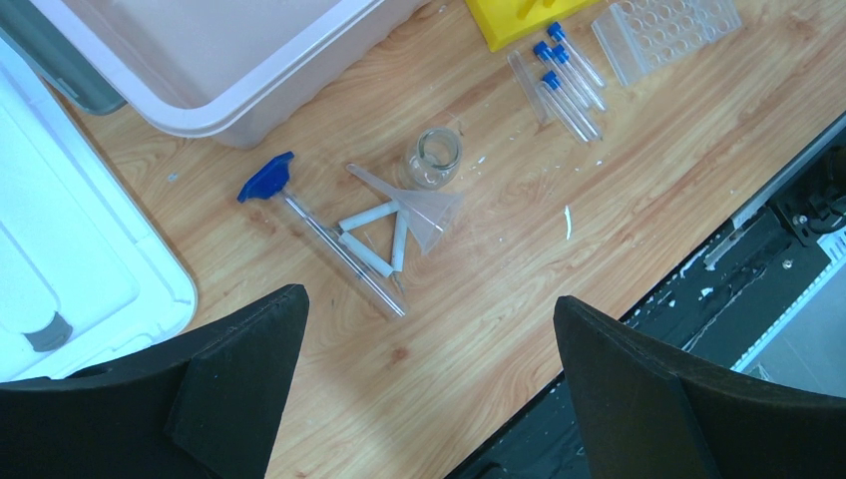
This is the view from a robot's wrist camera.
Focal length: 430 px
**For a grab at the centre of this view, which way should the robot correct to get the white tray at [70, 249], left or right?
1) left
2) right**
1

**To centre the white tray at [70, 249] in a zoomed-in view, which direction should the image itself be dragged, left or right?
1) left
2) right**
2

